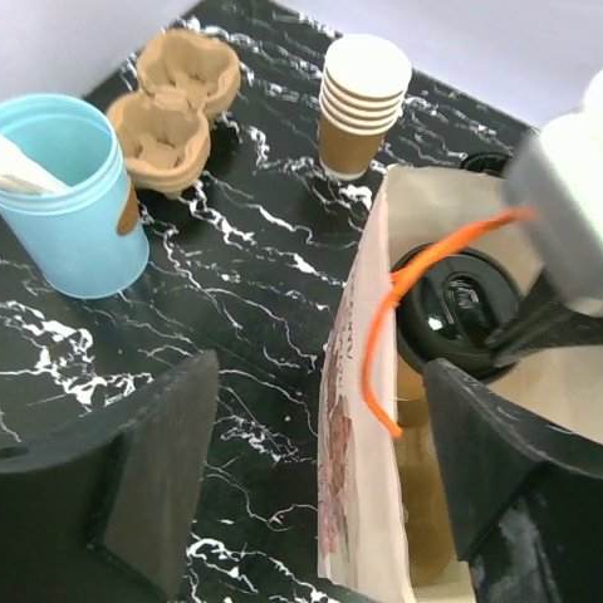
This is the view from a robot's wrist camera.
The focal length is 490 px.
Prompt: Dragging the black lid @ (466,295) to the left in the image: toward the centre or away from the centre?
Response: toward the centre

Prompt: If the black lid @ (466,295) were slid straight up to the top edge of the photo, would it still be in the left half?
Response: no

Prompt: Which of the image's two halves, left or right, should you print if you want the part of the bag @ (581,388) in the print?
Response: right

